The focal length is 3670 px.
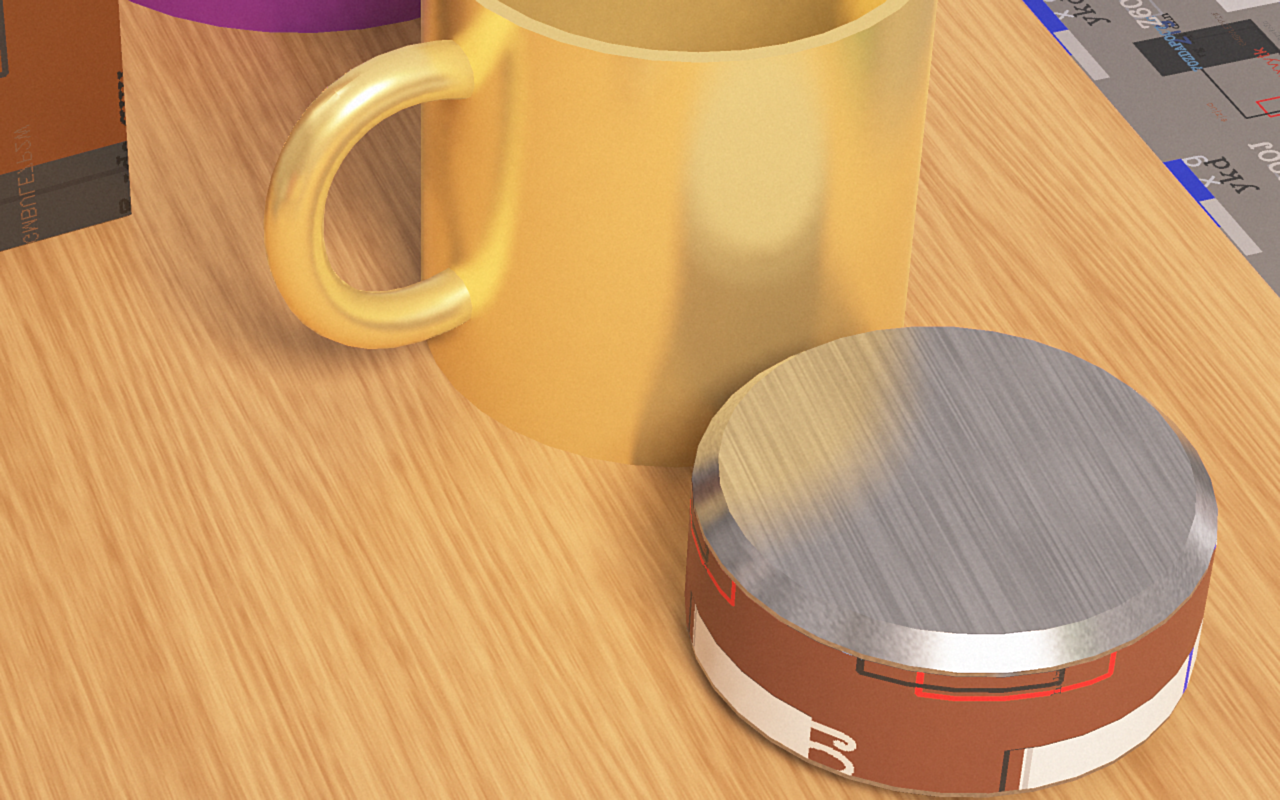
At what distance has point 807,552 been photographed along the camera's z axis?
57.4 cm

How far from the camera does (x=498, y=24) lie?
0.600m

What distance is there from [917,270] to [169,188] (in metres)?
0.144

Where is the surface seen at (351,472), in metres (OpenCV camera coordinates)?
(-0.050, 0.013, 0.639)

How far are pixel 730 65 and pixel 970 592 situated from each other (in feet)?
0.309

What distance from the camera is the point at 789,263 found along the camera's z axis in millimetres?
621

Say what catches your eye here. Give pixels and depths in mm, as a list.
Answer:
- can [948,561]: 574 mm

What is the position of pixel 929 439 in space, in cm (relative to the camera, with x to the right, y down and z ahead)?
(4.7, 0.6, 59.7)

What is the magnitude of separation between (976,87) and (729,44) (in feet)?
0.237

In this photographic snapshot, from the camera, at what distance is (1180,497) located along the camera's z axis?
0.588 meters

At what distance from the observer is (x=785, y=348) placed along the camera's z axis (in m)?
0.633

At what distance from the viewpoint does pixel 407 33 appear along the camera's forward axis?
0.747 m

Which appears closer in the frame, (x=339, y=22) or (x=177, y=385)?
(x=177, y=385)

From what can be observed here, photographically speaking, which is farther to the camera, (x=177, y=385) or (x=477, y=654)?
(x=177, y=385)

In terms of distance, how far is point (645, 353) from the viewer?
0.628 metres

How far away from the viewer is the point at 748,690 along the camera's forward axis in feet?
1.916

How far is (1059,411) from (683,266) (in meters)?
0.067

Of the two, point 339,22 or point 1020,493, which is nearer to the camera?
point 1020,493
